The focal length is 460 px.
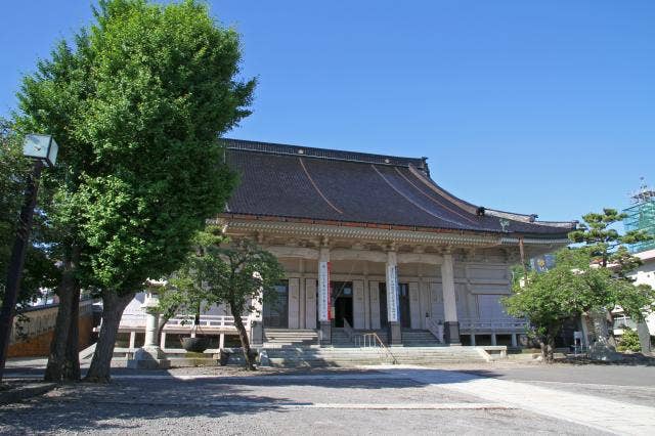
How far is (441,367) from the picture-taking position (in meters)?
16.9

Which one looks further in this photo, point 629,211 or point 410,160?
point 629,211

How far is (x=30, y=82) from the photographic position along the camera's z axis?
394 inches

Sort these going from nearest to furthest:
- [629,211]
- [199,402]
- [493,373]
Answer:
[199,402] → [493,373] → [629,211]

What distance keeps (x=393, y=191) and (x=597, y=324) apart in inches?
502

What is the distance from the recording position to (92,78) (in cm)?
1035

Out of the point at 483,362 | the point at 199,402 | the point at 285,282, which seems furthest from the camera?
the point at 285,282

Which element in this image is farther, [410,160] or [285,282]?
[410,160]

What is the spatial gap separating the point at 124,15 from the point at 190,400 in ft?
28.0

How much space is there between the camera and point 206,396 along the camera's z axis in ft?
27.7

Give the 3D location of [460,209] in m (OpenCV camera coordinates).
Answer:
(7.90, -0.52, 27.62)

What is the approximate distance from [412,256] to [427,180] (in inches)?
401

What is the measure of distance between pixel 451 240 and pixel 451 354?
550 cm

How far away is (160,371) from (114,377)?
9.35ft

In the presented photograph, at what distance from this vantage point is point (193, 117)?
10281mm

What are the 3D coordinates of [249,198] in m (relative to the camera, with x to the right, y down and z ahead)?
(-3.82, -0.97, 22.62)

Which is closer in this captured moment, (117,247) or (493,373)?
(117,247)

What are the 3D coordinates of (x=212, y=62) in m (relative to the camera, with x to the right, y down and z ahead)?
(-2.71, -3.64, 10.90)

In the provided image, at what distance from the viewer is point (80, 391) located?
8.44 m

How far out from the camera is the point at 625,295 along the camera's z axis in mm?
17391

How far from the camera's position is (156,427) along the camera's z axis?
5676mm

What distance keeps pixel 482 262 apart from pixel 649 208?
3329 centimetres

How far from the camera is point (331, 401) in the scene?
8312 mm
